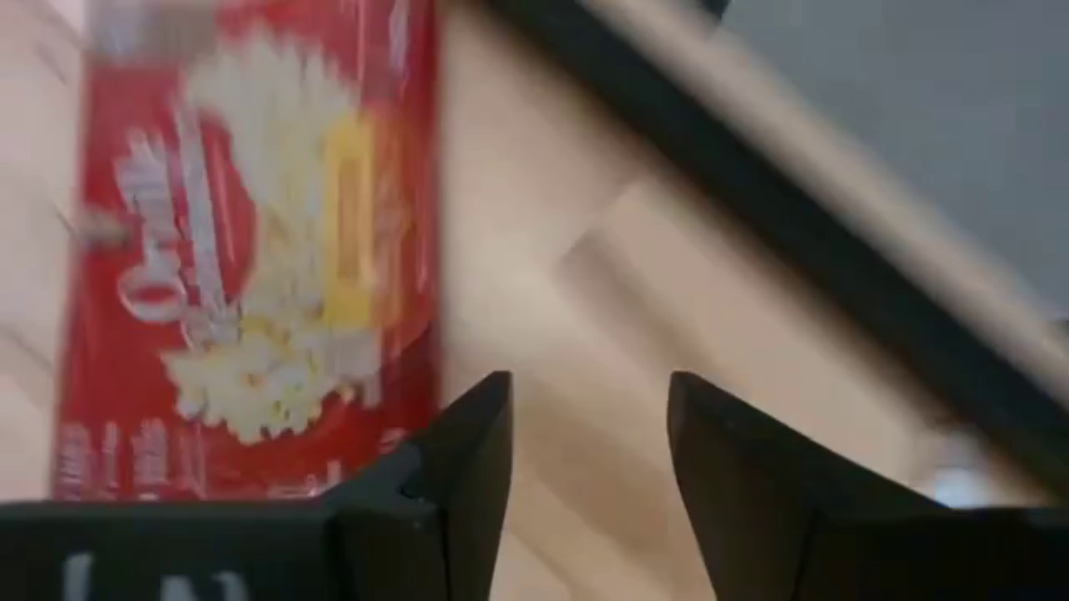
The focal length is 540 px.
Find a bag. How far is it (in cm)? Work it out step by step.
Location: (253, 266)
Edges: (79, 250), (436, 250)
Span in pixels = 436 - 79 = 357 px
Physical span ~ 10.3 cm
Distance = focal length * physical span / span in pixels = 540 * 10.3 / 357 = 15.6 cm
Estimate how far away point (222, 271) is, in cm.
15.2
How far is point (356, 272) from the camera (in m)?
0.153
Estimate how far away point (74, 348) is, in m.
0.149
